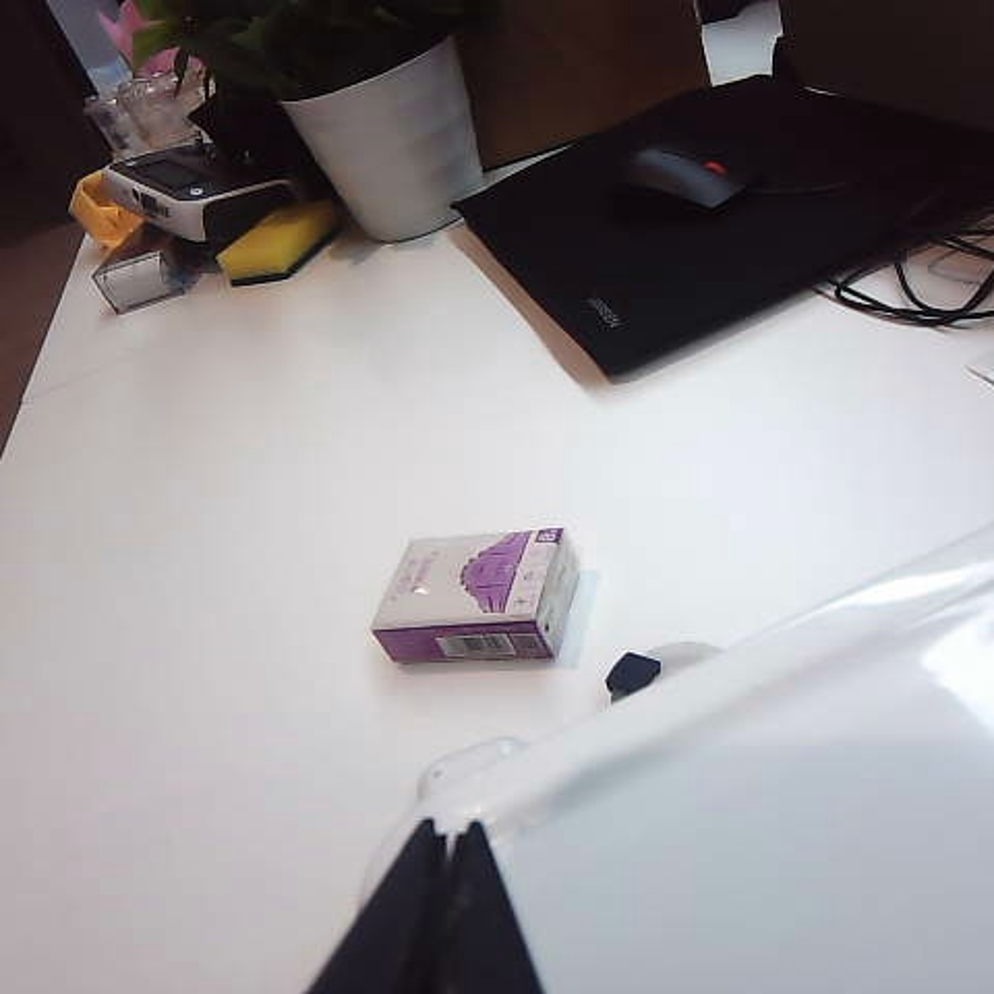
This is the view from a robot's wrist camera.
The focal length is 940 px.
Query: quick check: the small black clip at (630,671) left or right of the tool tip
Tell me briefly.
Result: Easy: right.
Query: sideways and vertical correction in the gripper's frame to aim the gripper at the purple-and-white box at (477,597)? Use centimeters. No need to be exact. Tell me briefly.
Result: Move 2cm left and 15cm down.
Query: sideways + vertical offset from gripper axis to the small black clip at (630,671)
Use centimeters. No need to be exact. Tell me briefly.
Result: The gripper should go 4cm right and 15cm down.
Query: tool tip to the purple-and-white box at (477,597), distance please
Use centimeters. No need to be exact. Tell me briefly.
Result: About 29cm straight-line.
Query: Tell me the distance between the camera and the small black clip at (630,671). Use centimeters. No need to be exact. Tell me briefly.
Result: It's 34cm away.
